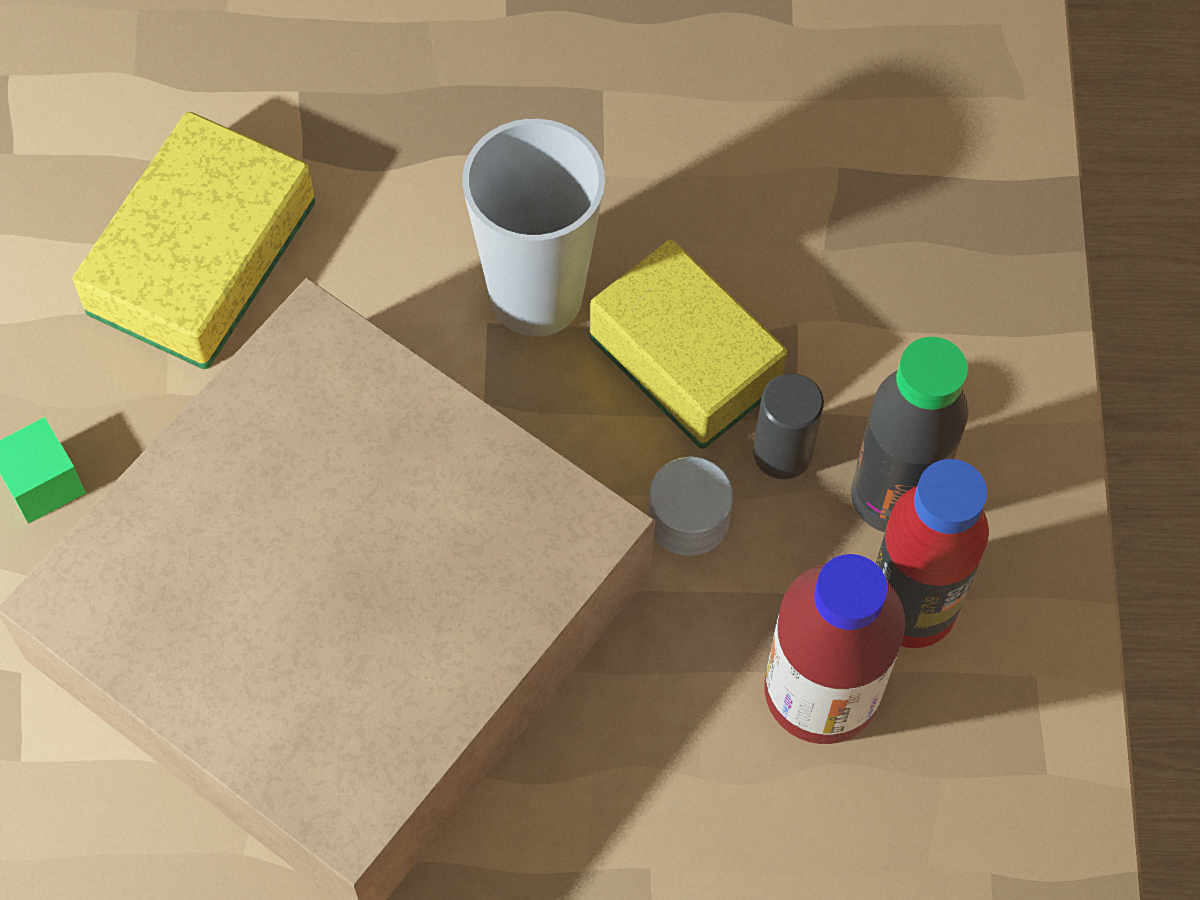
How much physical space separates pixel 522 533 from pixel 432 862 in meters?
0.16

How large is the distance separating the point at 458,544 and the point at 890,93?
0.38 metres

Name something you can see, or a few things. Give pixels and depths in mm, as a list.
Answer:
- cylinder [787, 425]: 1125 mm
- sponge [195, 240]: 1190 mm

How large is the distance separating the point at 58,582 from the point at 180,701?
0.271ft

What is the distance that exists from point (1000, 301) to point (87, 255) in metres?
0.47

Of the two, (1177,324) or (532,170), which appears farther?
(1177,324)

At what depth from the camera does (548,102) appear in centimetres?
127.2

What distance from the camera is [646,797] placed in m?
1.11

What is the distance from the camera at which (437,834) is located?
1095 mm

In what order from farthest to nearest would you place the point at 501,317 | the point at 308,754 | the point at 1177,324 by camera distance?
the point at 1177,324
the point at 501,317
the point at 308,754

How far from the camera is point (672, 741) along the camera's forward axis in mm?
1120

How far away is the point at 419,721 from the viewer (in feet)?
3.45

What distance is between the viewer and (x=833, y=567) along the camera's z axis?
3.339 ft

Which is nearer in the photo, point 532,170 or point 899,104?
point 532,170

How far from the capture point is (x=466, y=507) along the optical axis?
1.10 m

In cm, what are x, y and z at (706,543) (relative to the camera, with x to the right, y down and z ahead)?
(5.2, 4.5, 115.0)

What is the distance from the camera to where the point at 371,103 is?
4.169ft

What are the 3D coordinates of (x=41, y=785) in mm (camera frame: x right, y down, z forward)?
(-261, 157, 1107)
